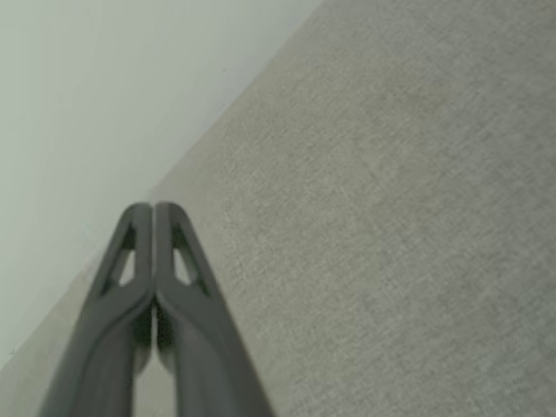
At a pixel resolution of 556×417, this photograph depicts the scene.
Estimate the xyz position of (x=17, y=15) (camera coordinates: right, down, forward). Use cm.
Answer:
(-29.6, -22.5, 54.1)

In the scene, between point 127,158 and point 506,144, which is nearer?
point 506,144

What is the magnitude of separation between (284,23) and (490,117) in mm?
422

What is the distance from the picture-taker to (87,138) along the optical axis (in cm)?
64.5

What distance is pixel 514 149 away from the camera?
22.2cm

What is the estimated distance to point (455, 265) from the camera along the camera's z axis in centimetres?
21.5

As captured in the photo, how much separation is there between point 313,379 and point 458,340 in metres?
0.062

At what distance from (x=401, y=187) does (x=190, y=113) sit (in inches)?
17.72

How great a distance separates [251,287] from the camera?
0.288m

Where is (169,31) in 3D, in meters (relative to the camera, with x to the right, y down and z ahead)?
(-0.125, -0.208, 0.589)

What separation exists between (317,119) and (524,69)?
0.117 m

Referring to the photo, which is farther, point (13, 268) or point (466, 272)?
point (13, 268)

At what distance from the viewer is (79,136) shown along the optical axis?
642 mm

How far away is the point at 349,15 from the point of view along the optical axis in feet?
1.221

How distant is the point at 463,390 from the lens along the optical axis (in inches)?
7.53

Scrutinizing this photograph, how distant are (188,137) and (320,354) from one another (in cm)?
48.3

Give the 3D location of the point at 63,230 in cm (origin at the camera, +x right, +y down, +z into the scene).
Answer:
(-31.3, 3.4, 72.3)

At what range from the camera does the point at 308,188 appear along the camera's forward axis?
296 millimetres

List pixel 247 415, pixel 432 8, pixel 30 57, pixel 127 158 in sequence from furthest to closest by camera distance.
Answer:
1. pixel 127 158
2. pixel 30 57
3. pixel 432 8
4. pixel 247 415

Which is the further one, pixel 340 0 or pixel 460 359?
pixel 340 0

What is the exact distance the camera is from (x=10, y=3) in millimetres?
532

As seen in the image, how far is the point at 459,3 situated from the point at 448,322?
168 mm

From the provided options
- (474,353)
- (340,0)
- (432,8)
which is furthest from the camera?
(340,0)
